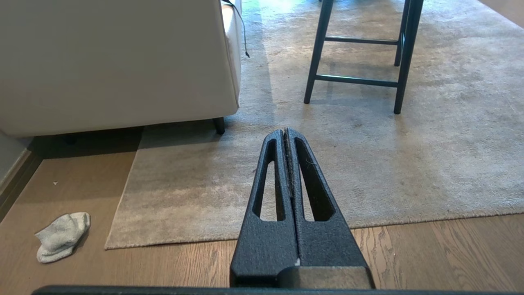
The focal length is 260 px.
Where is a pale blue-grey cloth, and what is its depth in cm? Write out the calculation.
Pixel: (61, 237)
Opposite edges: (52, 222), (73, 251)
Apparent size = sqrt((73 - 52)**2 + (251 - 222)**2) = 36 px
Actual size ~ 10.9 cm
Distance = focal length * actual size / apparent size = 260 * 10.9 / 36 = 78.7 cm
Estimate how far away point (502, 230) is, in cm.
75.0
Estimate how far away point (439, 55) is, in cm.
131.7
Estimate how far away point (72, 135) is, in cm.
113.2
